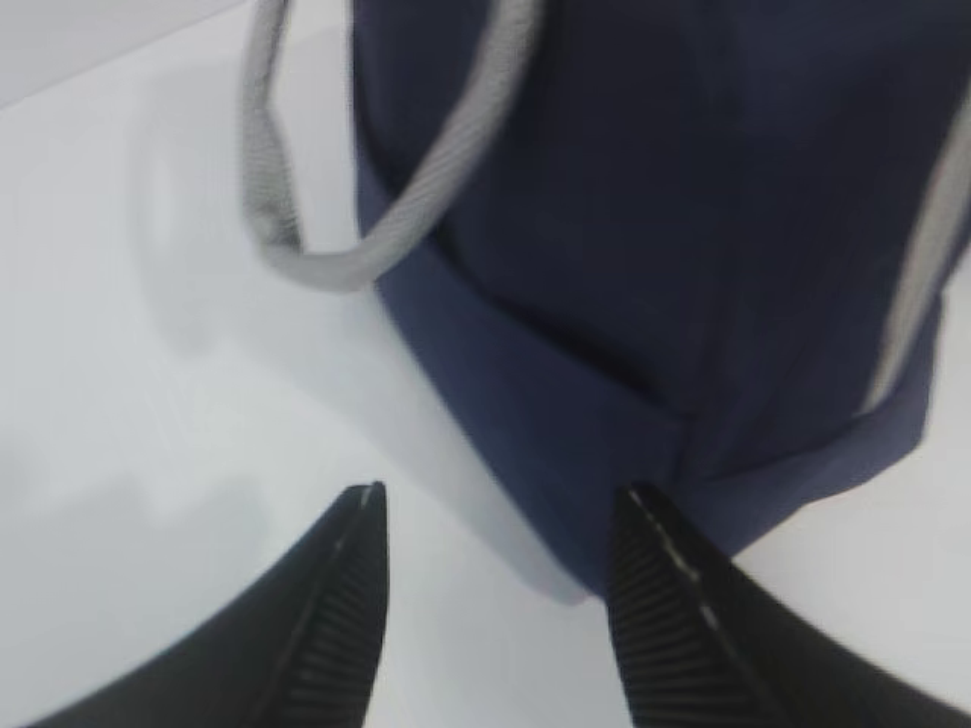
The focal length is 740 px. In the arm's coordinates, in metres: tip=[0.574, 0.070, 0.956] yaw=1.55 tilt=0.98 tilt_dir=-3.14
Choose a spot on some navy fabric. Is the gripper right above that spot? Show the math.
Navy fabric: pixel (648, 296)
Spot straight below the gripper: (504, 714)
Offset right in the picture ≈ 0.030 m
Offset up in the picture ≈ 0.052 m
Picture right, in the arm's axes = (cos(yaw), sin(yaw)) = (cos(1.55), sin(1.55)) = (0.021, 1.000)
Picture up, in the arm's axes = (-sin(yaw), cos(yaw)) = (-1.000, 0.021)
Move = offset right * picture right + offset up * picture up = 0.030 * (0.021, 1.000) + 0.052 * (-1.000, 0.021) = (-0.051, 0.031) m
Target = tip + move = (0.574, 0.070) + (-0.051, 0.031) = (0.523, 0.101) m
Length of the move = sqrt((-0.051)^2 + 0.031^2) = 0.060 m
Lined up (within 0.02 m)? 0.060 >= 0.02, so no
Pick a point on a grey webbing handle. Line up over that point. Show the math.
Grey webbing handle: pixel (510, 34)
Spot straight below the gripper: (504, 714)
Offset right in the picture ≈ 0.002 m
Offset up in the picture ≈ 0.091 m
Picture right, in the arm's axes = (cos(yaw), sin(yaw)) = (cos(1.55), sin(1.55)) = (0.021, 1.000)
Picture up, in the arm's axes = (-sin(yaw), cos(yaw)) = (-1.000, 0.021)
Move = offset right * picture right + offset up * picture up = 0.002 * (0.021, 1.000) + 0.091 * (-1.000, 0.021) = (-0.091, 0.004) m
Target = tip + move = (0.574, 0.070) + (-0.091, 0.004) = (0.483, 0.074) m
Length of the move = sqrt((-0.091)^2 + 0.004^2) = 0.091 m
Lined up to begin with (within 0.02 m)? 0.091 >= 0.02, so no
